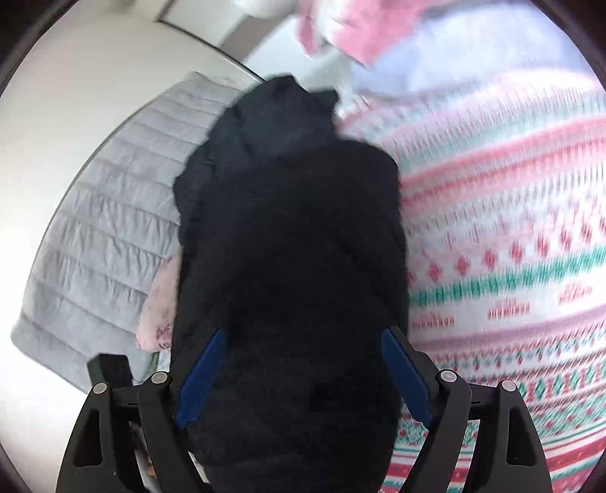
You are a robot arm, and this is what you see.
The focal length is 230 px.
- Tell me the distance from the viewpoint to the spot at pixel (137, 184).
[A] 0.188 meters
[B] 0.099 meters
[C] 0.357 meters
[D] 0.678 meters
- [D]
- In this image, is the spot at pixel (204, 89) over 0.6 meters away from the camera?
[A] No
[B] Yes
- [B]
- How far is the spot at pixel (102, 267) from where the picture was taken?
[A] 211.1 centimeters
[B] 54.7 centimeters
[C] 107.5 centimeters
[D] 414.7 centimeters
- [B]
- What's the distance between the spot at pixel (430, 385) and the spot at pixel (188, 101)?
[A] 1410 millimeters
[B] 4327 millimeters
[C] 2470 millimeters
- [A]
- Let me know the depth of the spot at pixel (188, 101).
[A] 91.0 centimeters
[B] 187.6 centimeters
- [A]
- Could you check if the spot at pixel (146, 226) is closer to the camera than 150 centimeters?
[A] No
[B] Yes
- [B]
